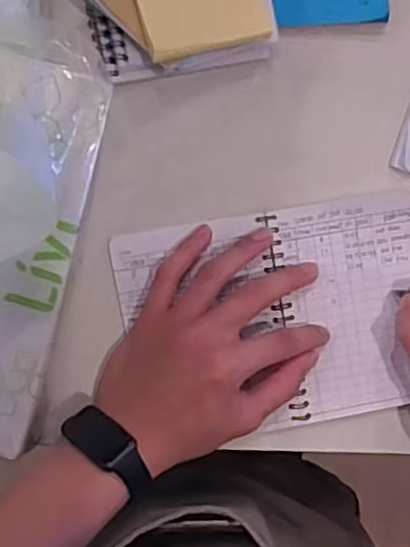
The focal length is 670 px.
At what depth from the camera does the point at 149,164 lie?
0.458 meters

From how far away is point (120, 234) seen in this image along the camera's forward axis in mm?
451

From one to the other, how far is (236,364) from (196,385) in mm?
27

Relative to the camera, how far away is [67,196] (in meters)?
0.396

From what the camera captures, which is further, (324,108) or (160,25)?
(324,108)

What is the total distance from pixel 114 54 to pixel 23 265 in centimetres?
14.9

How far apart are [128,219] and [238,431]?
0.157 m

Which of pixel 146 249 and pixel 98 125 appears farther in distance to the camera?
pixel 146 249

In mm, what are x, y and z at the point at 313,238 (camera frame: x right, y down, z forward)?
(73, -23, 449)

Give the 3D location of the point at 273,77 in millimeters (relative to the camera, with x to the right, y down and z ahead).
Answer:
(46, -131, 457)

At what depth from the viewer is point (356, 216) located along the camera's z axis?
0.450 meters

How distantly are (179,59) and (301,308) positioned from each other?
0.573 ft

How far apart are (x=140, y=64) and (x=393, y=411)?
0.285m

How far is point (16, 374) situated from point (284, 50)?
27.0 centimetres

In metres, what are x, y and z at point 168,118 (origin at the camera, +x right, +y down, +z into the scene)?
(-0.024, -0.103, 0.457)

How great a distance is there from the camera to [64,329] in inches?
17.68

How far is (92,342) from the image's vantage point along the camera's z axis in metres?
0.449

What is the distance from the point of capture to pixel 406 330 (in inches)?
16.51

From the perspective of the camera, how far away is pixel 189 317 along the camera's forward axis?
16.17 inches

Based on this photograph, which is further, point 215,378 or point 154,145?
point 154,145

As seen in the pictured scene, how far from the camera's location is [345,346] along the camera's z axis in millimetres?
450
